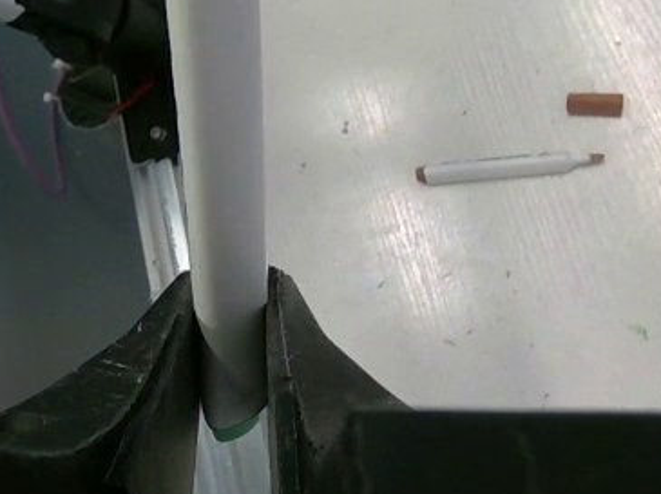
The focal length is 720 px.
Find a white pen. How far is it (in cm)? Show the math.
Position in the image: (549, 161)
Edges: (417, 176), (603, 159)
Span in pixels = sqrt((603 - 417)^2 + (176 - 159)^2) = 187 px
True span: about 11.1 cm
Distance = focal length * true span / span in pixels = 720 * 11.1 / 187 = 42.7 cm
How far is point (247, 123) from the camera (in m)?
0.102
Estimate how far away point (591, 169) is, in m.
0.423
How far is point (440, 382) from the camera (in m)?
0.442
